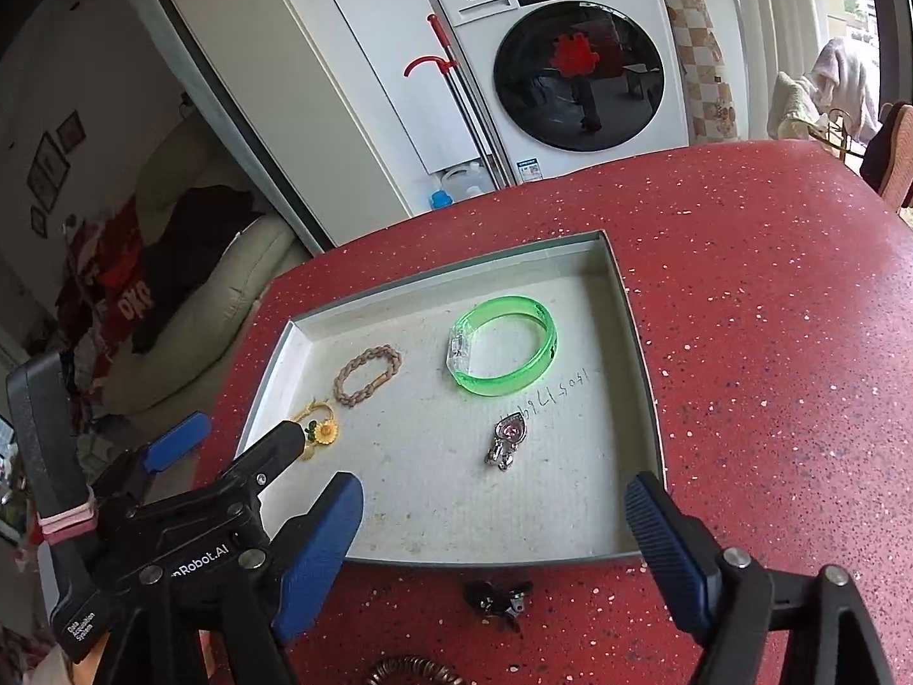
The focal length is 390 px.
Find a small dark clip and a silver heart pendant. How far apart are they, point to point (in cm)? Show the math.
Small dark clip: at (498, 600), depth ≈ 16.0 cm
Silver heart pendant: at (507, 441), depth ≈ 21.6 cm
Offset in the image plane ≈ 6.7 cm
Depth offset = 21.6 - 16.0 = 5.6 cm
Distance = √(offset in the image plane² + depth offset²) = √(6.7² + 5.6²) = 8.7 cm
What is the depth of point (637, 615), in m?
0.148
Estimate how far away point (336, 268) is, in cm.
43.8
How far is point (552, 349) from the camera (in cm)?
23.8
